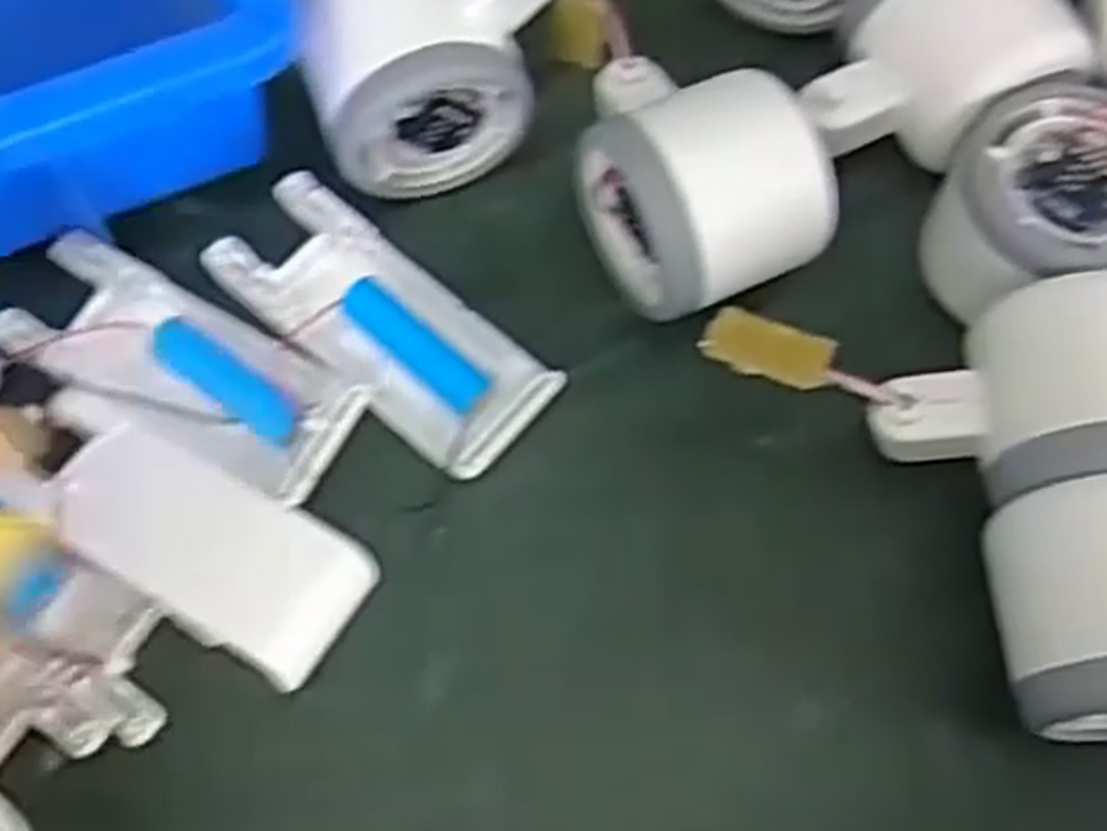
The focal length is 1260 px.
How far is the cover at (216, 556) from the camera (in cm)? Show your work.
Edge pixels: (68, 460), (343, 632)
Real span ≈ 8.5 cm
Apparent span = √((343 - 68)² + (632 - 460)²) = 324 px
Distance from the camera = focal length × real span / apparent span = 1260 × 8.5 / 324 = 33.1 cm
